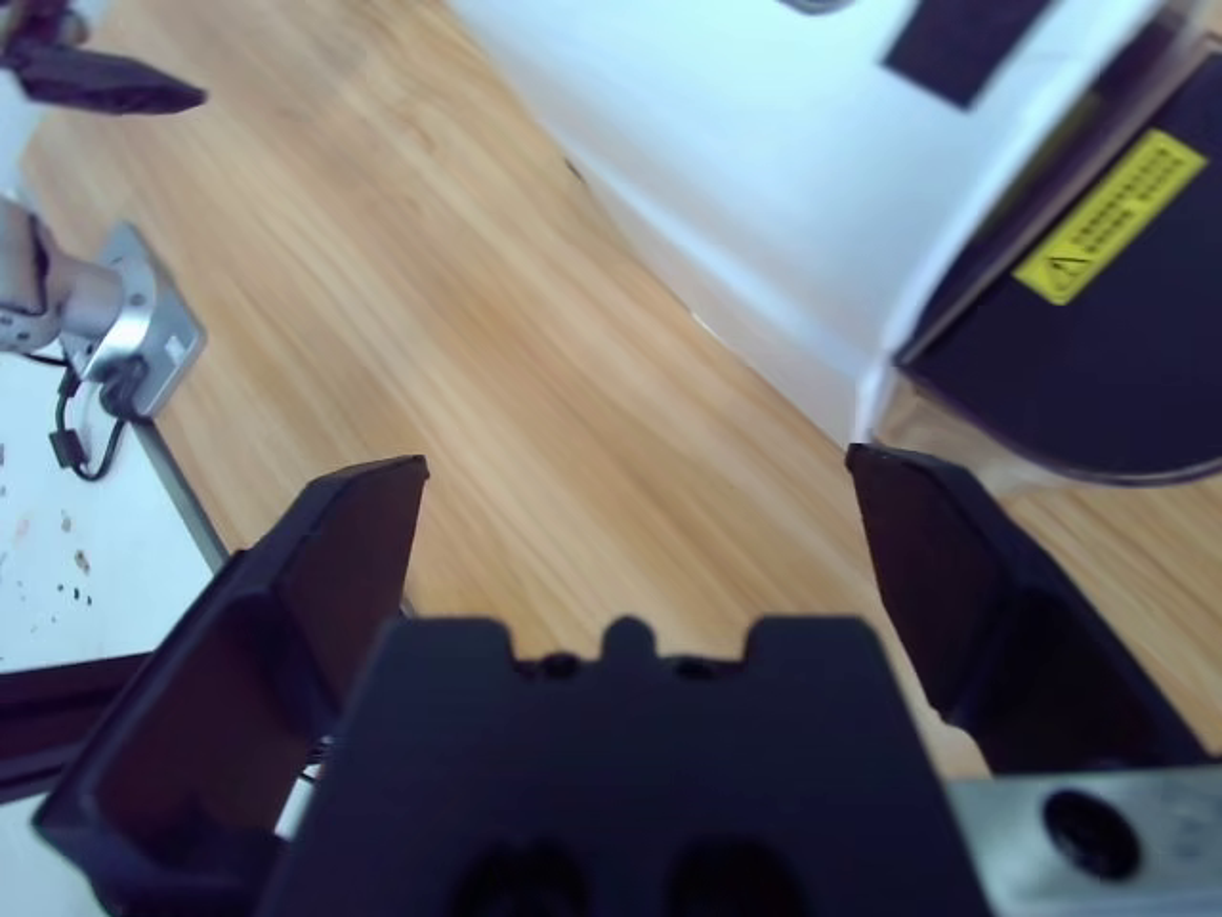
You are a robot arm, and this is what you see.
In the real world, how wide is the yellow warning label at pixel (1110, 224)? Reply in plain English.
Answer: It measures about 1.4 centimeters.
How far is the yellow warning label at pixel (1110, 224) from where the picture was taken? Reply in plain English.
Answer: Roughly 12.8 centimeters from the viewpoint.
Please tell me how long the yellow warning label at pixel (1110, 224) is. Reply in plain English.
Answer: It's about 4.6 centimeters long.
